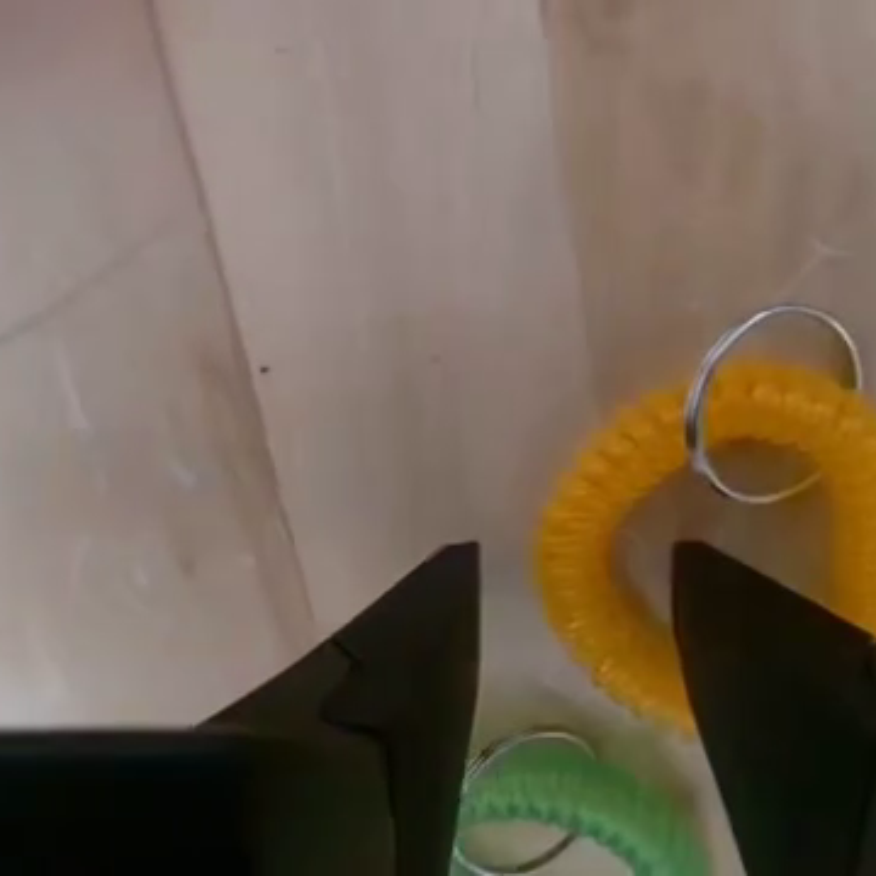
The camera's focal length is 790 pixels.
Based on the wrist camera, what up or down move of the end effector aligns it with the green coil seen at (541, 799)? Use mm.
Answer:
down by 30
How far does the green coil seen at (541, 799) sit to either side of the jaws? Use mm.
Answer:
left by 6
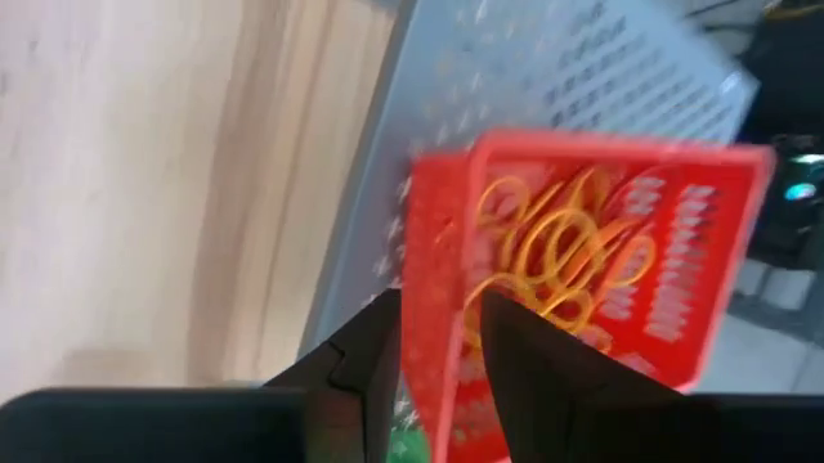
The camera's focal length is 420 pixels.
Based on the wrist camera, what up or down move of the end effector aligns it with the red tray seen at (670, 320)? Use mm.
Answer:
down by 57
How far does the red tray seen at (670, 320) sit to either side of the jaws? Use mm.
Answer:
right by 120
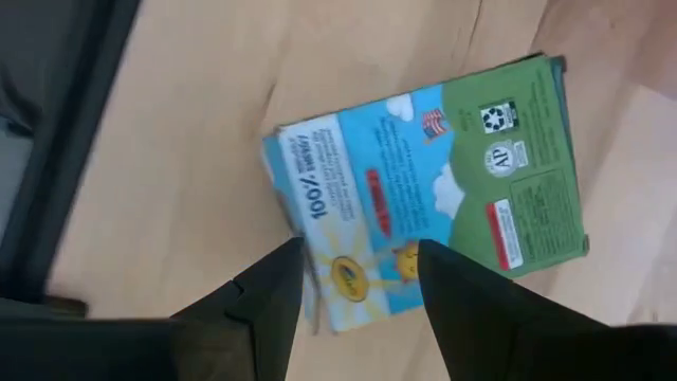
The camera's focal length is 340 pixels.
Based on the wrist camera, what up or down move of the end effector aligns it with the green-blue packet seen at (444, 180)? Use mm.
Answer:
up by 19
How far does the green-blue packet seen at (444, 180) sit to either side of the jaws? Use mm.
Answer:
right by 27
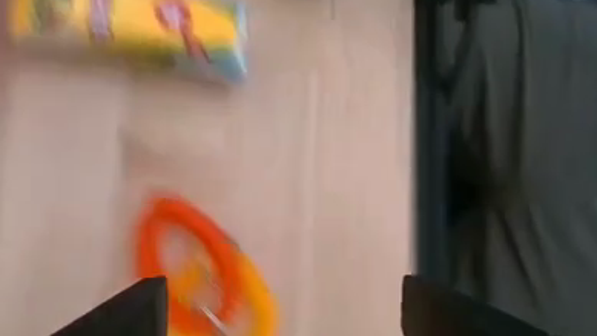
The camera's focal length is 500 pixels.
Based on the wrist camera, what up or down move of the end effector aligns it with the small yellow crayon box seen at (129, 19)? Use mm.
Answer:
up by 61
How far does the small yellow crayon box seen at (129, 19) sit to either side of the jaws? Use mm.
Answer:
left by 54
